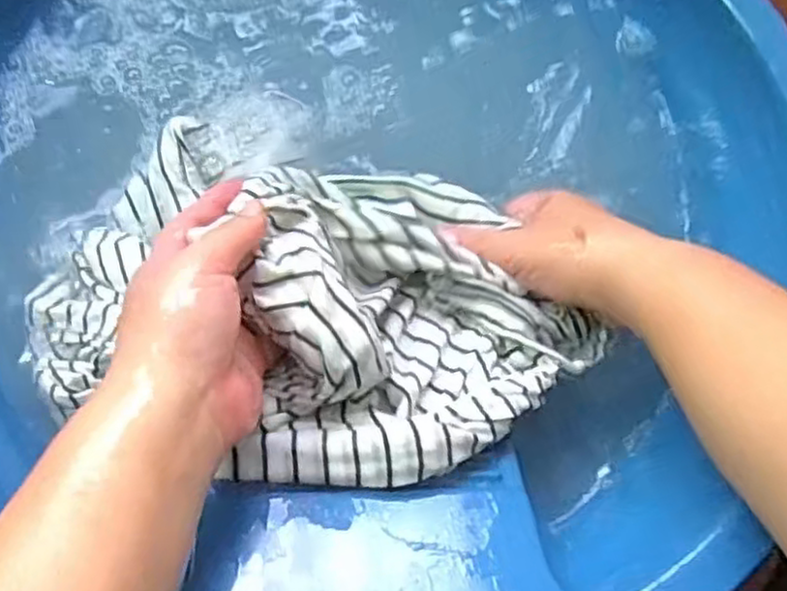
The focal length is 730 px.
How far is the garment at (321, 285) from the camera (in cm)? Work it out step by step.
Edges: (81, 237), (599, 359)
Actual size ≈ 26.5 cm
Apparent size = √((599 - 81)² + (359 - 237)²) = 532 px
Distance from the camera = focal length × actual size / apparent size = 730 × 26.5 / 532 = 36.4 cm
